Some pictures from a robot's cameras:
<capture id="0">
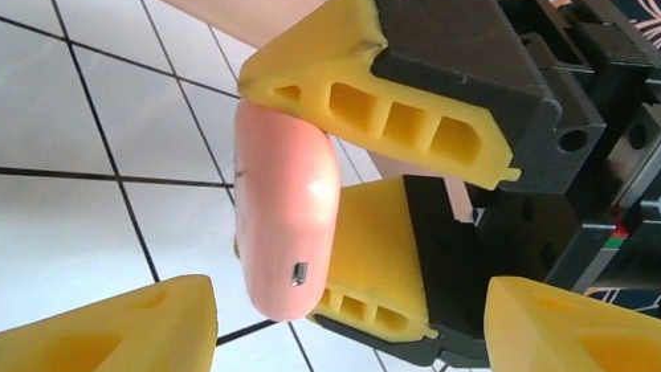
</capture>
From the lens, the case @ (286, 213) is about 0.12 meters away.
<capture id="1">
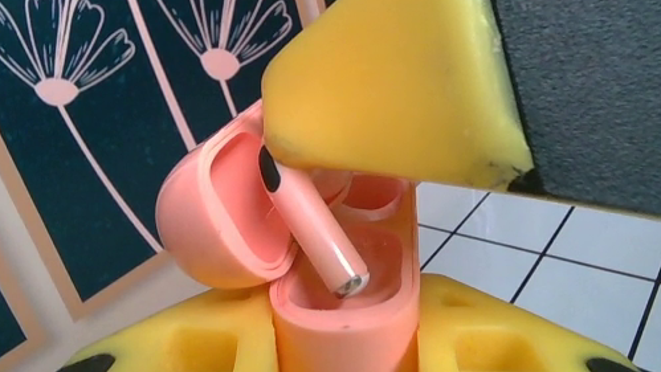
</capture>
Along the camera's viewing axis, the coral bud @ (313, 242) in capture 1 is 0.07 meters out.
